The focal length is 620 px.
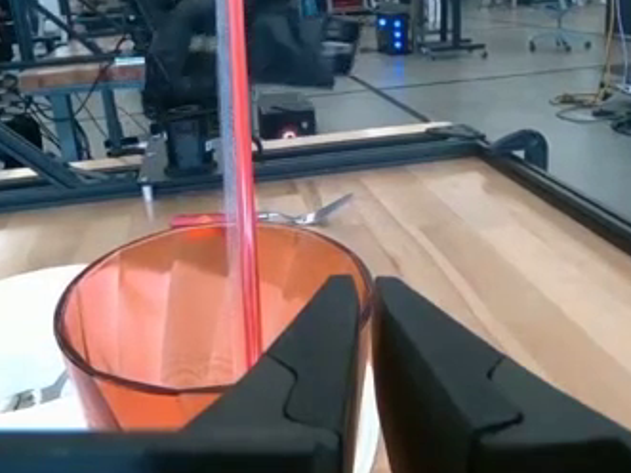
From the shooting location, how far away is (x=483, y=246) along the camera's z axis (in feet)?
1.841

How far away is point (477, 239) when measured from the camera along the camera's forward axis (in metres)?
0.579

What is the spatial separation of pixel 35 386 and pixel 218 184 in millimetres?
414

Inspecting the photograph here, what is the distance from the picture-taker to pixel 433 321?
8.3 centimetres

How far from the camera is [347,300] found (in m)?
0.092

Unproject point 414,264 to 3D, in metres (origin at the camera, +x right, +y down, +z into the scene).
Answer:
(0.086, 0.023, 0.540)

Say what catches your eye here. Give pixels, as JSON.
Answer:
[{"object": "thin red stick", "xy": [241, 111]}]

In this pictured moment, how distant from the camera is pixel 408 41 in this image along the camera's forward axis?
4.976 meters

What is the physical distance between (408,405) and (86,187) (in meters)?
0.774

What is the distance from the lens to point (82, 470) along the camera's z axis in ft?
0.114

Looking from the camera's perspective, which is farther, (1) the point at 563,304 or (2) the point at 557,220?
(2) the point at 557,220

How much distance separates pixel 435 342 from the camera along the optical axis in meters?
0.077

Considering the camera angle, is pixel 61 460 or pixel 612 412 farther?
pixel 612 412

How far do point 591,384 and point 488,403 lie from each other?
1.162 feet

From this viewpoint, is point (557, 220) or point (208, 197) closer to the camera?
point (557, 220)

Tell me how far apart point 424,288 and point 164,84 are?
15.41 inches

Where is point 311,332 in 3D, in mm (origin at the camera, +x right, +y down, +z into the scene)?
(0, 12, 79)

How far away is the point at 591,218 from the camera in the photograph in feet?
1.934
